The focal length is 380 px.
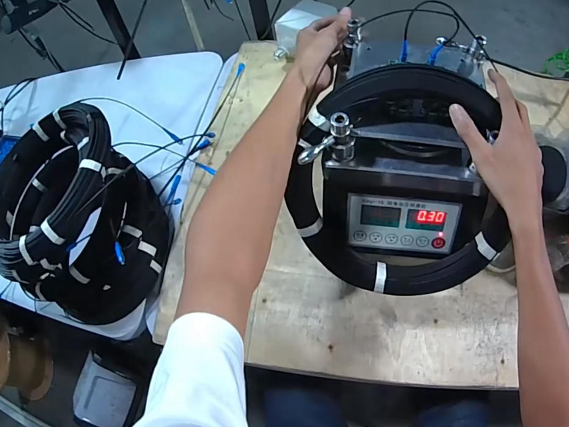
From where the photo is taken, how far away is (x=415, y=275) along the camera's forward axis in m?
0.474

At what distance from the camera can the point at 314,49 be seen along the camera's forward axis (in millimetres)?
446

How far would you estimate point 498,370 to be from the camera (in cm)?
50.7

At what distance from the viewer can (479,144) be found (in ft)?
1.134

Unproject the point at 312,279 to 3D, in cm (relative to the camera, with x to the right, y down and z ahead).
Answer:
(4.7, 11.1, 62.3)

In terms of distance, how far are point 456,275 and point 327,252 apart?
0.176 m

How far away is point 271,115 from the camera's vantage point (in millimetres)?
405

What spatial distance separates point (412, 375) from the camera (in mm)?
533

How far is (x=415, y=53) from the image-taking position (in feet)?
1.485

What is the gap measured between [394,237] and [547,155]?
37.0 cm

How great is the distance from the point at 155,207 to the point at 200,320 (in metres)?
0.465

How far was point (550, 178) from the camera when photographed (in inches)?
21.86

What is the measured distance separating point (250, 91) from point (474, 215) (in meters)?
0.573

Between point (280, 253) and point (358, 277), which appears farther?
point (280, 253)

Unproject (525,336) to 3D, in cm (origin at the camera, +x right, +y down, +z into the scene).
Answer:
(24.2, 12.4, 30.9)

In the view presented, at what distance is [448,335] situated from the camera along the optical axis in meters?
0.550

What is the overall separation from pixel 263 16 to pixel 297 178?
0.589m

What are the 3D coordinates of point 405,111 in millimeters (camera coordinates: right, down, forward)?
(139, -122, 413)

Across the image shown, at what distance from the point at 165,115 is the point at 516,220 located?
79.4cm
